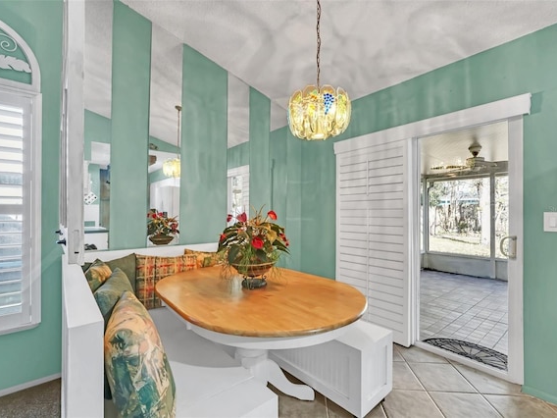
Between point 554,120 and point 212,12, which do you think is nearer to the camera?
point 554,120

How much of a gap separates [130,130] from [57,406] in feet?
6.51

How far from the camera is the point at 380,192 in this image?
2778 mm

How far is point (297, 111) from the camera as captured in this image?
5.66 feet

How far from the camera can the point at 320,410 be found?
1.72m

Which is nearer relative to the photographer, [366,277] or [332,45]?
[332,45]

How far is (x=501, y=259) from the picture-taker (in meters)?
5.12

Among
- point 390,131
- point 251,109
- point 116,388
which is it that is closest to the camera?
point 116,388

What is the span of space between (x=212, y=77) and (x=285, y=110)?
100 centimetres

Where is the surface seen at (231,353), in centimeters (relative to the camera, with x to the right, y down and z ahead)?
(-33, 101, 202)

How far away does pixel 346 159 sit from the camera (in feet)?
10.1

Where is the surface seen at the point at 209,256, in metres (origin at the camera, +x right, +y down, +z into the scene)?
(-0.60, 0.41, 2.50)

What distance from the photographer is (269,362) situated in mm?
1771

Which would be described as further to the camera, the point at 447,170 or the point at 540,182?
the point at 447,170

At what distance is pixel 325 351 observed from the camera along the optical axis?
1796mm

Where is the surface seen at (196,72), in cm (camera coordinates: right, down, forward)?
(-78, -130, 275)

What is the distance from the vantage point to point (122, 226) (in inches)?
91.7

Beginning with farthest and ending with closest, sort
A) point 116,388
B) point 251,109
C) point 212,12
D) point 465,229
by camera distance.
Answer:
1. point 465,229
2. point 251,109
3. point 212,12
4. point 116,388

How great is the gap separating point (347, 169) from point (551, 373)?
83.0 inches

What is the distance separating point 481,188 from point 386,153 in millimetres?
3354

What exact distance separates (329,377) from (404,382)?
2.12 feet

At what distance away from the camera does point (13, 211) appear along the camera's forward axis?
1910 millimetres

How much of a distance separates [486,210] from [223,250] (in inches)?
196
